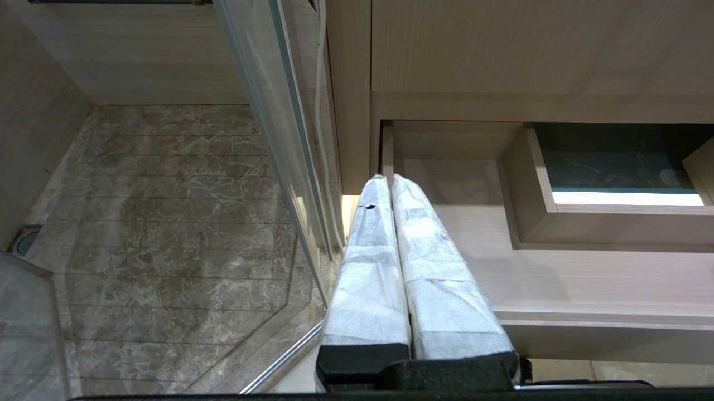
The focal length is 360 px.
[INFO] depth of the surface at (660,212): 56 centimeters
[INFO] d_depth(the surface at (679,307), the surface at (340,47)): 13 centimeters
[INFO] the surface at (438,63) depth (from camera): 49 centimeters
